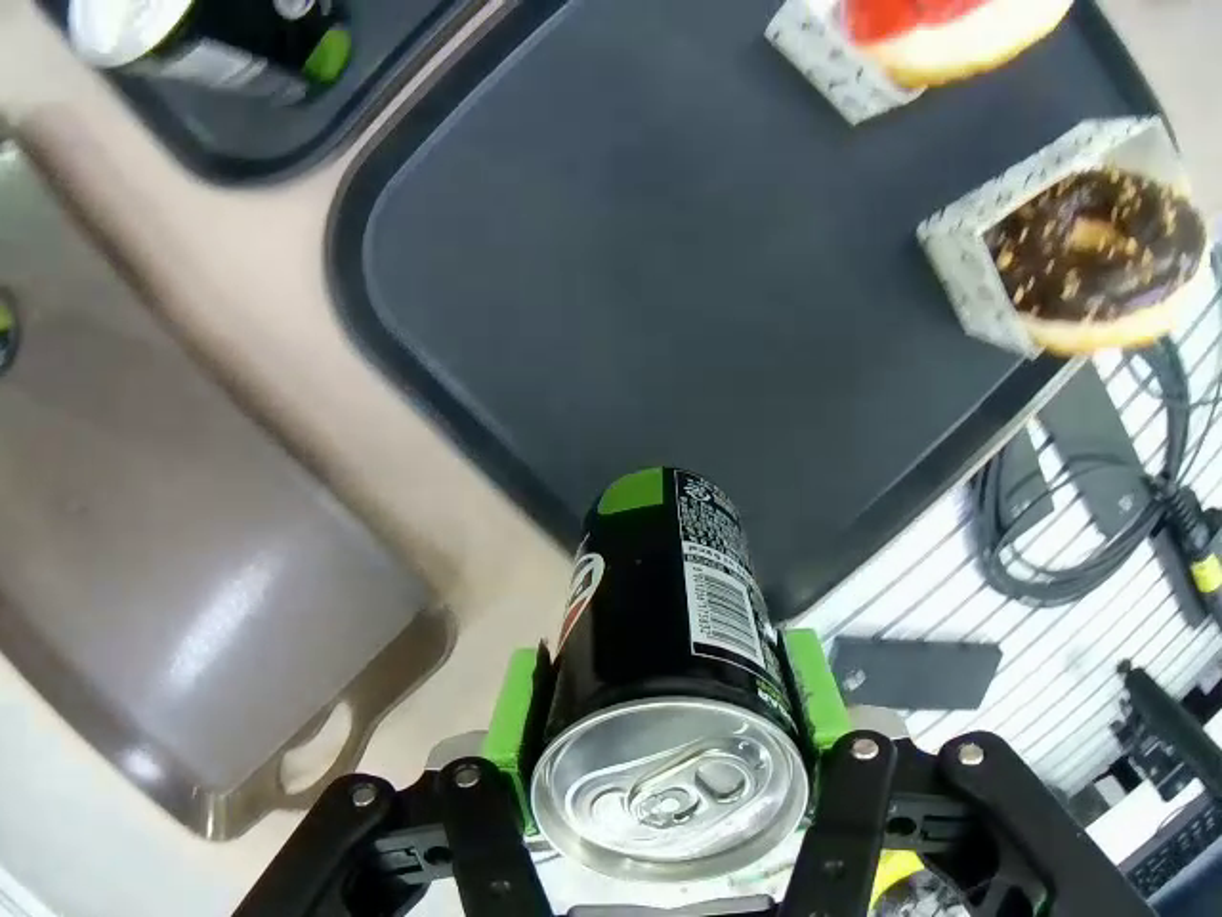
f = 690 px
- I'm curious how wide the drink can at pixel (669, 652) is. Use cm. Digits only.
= 4.7
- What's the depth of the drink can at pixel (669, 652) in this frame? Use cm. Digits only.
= 11.9
